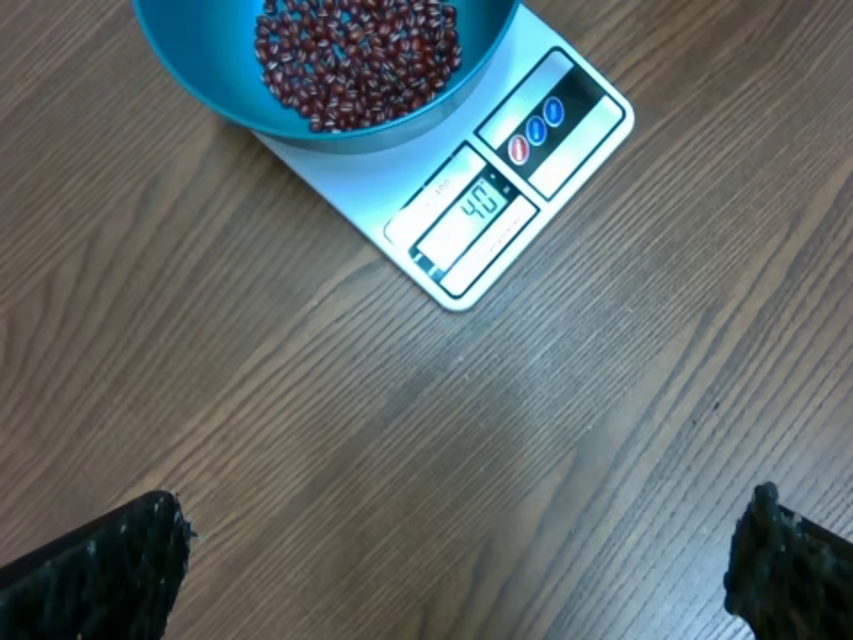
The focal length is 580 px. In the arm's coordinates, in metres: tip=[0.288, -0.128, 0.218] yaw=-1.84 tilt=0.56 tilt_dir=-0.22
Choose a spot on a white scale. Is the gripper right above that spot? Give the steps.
White scale: pixel (452, 198)
Where the gripper would land: (476, 426)
Gap right in the picture ≈ -0.015 m
Gap up in the picture ≈ 0.122 m
Picture right, in the arm's axes = (cos(yaw), sin(yaw)) = (cos(-1.84), sin(-1.84)) = (-0.266, -0.964)
Picture up, in the arm's axes = (-sin(yaw), cos(yaw)) = (0.964, -0.266)
Move = gap right × picture right + gap up × picture up = -0.015 × (-0.266, -0.964) + 0.122 × (0.964, -0.266) = (0.122, -0.018) m
Target = tip + move = (0.288, -0.128) + (0.122, -0.018) = (0.410, -0.146) m
Distance to move = √(0.122² + (-0.018)²) = 0.123 m
Lined up (within 0.02 m)? 0.123 ≥ 0.02, so no
